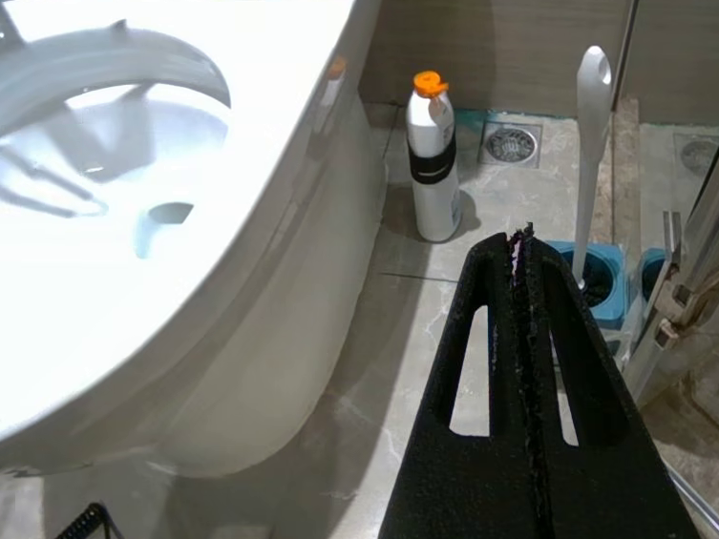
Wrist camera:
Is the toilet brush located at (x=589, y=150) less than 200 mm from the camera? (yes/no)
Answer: No.
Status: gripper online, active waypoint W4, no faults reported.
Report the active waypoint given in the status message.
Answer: W4
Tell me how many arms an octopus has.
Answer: An octopus has eight arms.
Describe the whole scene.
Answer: This is a bathroom with a white toilet on the left and a grey tiled floor. A bottle stands on the floor near a drain, and a long-handled brush sits in a holder on the right. Black gripper fingers reach in from the bottom of the view.
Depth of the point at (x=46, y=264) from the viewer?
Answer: About 605 mm.
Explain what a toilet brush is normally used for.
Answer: It is used for scrubbing the inside of a toilet bowl clean.
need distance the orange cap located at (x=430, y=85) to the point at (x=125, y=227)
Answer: About 347 mm.
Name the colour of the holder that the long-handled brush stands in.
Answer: Blue
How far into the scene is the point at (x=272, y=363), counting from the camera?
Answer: About 626 mm.
